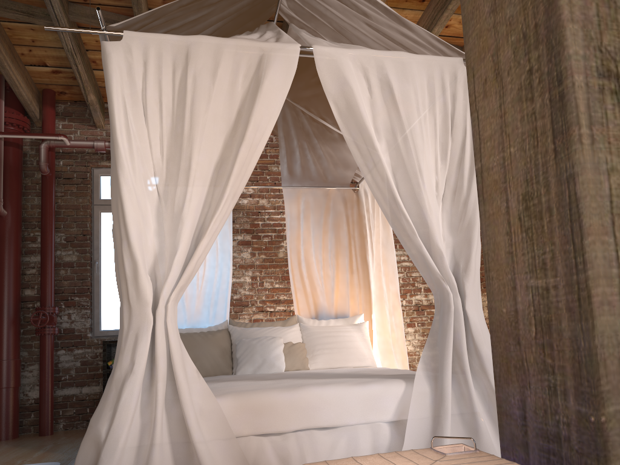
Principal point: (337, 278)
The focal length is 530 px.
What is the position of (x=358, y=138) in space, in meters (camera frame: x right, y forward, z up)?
(0.10, 2.54, 0.67)

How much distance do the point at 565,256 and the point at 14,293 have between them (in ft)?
17.7

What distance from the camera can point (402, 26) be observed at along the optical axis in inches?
109

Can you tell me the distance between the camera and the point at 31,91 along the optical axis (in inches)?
201

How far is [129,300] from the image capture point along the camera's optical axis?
7.20 ft

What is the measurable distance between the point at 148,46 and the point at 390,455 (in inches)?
83.8

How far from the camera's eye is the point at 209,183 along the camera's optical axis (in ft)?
7.79

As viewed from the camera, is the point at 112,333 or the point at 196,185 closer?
the point at 196,185

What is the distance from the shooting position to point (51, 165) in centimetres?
526

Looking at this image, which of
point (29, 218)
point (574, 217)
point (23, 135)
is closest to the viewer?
point (574, 217)

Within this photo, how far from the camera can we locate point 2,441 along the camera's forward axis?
188 inches

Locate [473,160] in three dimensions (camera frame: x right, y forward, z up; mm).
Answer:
(669, 2625, 580)

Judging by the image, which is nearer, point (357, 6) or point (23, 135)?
point (357, 6)

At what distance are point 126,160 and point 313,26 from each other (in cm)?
152

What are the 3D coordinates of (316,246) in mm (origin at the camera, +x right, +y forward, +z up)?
(-175, 4730, 283)

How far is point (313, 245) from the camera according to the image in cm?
472

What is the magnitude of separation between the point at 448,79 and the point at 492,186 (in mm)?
1931

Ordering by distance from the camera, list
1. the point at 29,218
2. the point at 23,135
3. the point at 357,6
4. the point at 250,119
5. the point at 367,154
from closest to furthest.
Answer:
the point at 250,119 → the point at 367,154 → the point at 357,6 → the point at 23,135 → the point at 29,218

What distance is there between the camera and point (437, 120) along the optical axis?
2667 millimetres

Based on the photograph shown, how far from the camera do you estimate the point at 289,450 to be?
2.35 m

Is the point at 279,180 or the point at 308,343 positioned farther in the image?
the point at 279,180

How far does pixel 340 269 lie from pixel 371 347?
78 centimetres

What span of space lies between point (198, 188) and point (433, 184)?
1.13m
